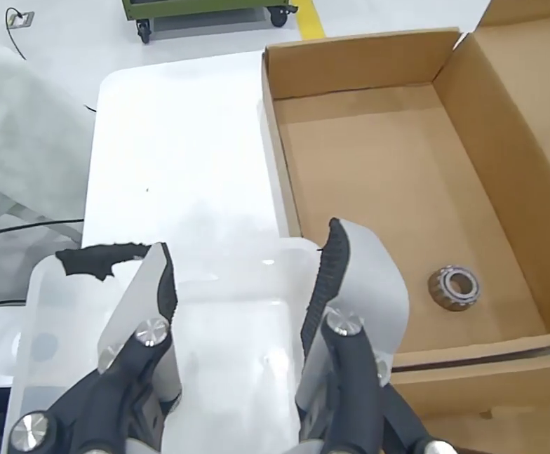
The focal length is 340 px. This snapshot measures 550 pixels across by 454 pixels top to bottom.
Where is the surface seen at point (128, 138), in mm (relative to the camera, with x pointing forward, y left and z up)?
(382, 172, 103)

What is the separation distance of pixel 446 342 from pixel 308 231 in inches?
5.91

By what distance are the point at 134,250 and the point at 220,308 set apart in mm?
110

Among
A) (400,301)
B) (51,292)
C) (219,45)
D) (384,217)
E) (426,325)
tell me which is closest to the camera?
(400,301)

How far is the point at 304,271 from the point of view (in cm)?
24.0

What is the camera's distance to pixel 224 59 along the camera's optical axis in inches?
17.30

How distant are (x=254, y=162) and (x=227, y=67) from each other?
0.154 m

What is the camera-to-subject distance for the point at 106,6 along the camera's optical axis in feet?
4.869

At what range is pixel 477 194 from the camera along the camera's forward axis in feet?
1.149

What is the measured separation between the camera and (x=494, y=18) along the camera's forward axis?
352mm

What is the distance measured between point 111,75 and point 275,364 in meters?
0.412

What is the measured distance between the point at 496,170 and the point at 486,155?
20mm

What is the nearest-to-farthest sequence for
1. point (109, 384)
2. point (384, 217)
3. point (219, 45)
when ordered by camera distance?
1. point (109, 384)
2. point (384, 217)
3. point (219, 45)

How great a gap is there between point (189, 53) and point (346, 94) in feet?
3.859

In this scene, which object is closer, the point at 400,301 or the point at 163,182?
the point at 400,301

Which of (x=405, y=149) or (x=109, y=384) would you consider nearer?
(x=109, y=384)

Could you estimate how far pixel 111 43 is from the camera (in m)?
1.368

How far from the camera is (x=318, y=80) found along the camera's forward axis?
38.6 centimetres

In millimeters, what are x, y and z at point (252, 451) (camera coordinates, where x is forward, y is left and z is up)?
(244, 17, -172)

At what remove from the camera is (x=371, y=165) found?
1.190ft

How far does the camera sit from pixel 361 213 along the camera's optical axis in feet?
1.107

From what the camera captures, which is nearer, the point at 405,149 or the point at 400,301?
the point at 400,301

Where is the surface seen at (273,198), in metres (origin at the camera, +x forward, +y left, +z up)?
(0.349, 0.003, 0.029)
